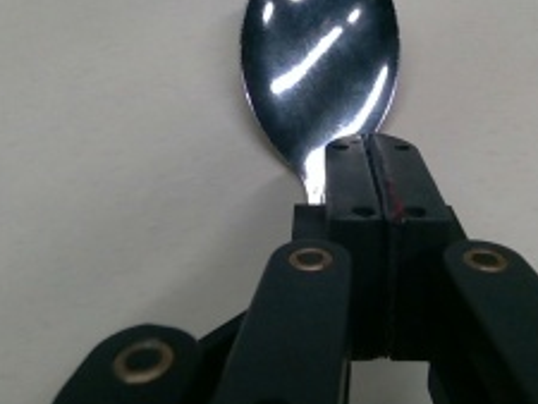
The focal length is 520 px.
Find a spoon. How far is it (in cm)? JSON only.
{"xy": [321, 39], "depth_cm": 9.9}
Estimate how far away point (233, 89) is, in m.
0.123
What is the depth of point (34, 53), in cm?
12.2
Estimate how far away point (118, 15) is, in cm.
12.9
